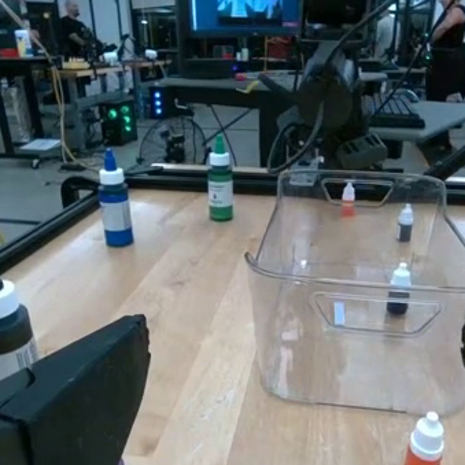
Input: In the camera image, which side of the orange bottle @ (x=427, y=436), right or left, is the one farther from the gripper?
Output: Right
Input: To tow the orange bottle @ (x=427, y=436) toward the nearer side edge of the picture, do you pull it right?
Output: Yes
